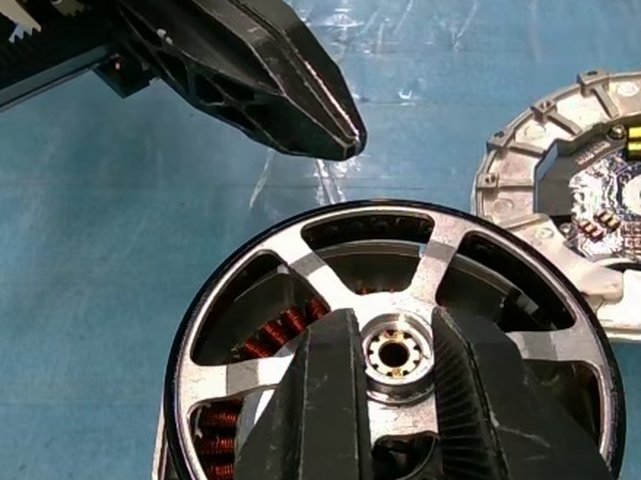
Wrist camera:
Q: how far away is the surface at 351,108 from the camera in this shot
(in inches) Roughly is fine. Use a full sentence.
A: Seen from the camera, the surface at 351,108 lies at a depth of 5 inches.
Q: In terms of depth, which comes first from the camera: the surface at 111,464 or the surface at 430,264? Use a full sentence.
A: Depth-wise, of the surface at 111,464 and the surface at 430,264, the nearer is the surface at 430,264.
Q: Which object lies further away from the lens, the surface at 375,342 or the surface at 161,28? Use a full sentence.
A: Between the surface at 375,342 and the surface at 161,28, the object deeper in the scene is the surface at 161,28.
Q: i need the depth for the surface at 262,25
(in inches) Roughly is fine. Use a full sentence.
A: From where the picture was taken, the surface at 262,25 is about 5 inches away.
Q: depth of the surface at 406,226
(in inches) Roughly is fine. Use a full sentence.
A: Looking through the camera, the surface at 406,226 is about 5 inches away.
Q: How far is the surface at 375,342 away from the surface at 406,226? (in inches) Roughly is fine. Use a full sentence.
A: The direct distance between the surface at 375,342 and the surface at 406,226 works out to 1 inch.
